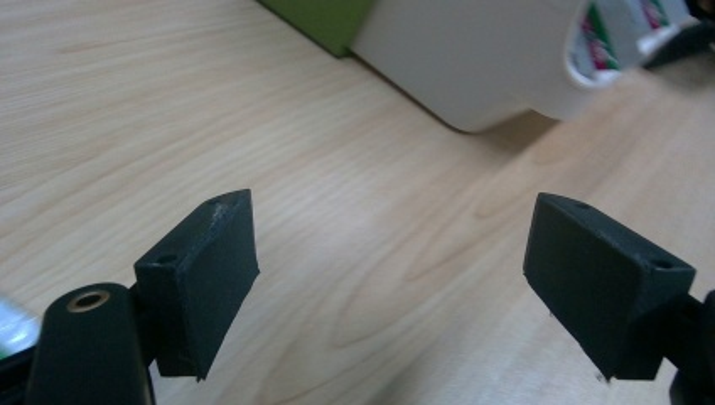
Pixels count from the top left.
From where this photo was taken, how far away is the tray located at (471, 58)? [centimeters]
17.5 cm.
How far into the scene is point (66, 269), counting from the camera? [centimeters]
12.9 cm.
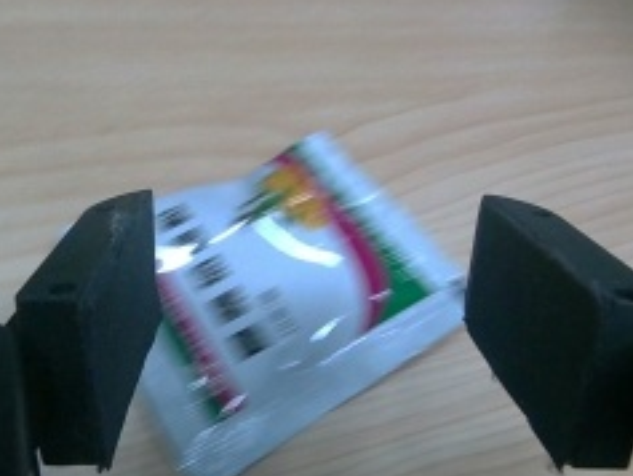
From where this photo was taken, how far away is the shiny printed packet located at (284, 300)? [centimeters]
14.2 cm.
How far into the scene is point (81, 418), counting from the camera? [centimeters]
7.1 cm.
